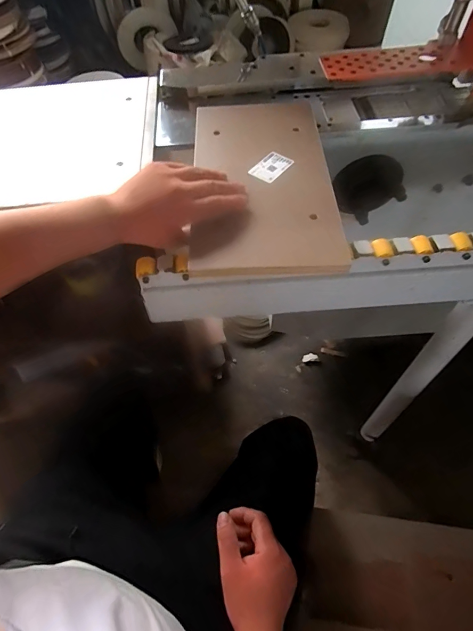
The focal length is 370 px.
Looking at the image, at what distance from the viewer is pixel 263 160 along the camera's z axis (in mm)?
526

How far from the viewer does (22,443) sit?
4.084ft

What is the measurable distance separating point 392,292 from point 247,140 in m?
0.31

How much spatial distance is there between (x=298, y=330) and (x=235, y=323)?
0.855 ft

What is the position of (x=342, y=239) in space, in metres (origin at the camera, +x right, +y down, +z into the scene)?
(0.127, -0.093, 0.450)

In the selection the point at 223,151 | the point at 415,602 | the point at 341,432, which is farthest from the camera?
the point at 341,432

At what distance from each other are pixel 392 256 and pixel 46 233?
0.40 m

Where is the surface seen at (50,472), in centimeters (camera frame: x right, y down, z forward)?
(-61.1, 51.1, 122.6)

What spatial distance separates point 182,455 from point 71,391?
434 millimetres

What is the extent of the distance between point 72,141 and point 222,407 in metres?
0.89

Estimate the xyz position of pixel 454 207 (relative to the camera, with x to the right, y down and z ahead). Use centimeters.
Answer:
(43.2, -21.7, 74.7)

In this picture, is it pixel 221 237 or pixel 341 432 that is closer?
pixel 221 237

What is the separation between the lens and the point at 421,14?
104.6 cm

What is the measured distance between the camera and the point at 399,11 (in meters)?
1.07

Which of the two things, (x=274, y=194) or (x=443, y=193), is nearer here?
(x=274, y=194)

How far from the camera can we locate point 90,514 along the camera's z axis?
1.18 metres

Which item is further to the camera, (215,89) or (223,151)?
(215,89)

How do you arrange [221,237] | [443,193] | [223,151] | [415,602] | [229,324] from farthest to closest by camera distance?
[229,324] > [443,193] > [415,602] > [223,151] > [221,237]

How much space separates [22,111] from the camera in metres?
0.72

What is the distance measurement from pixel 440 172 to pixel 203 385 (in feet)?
3.00

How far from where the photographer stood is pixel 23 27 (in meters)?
1.93

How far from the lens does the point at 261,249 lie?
440 mm

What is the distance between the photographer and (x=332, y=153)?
64.5 cm
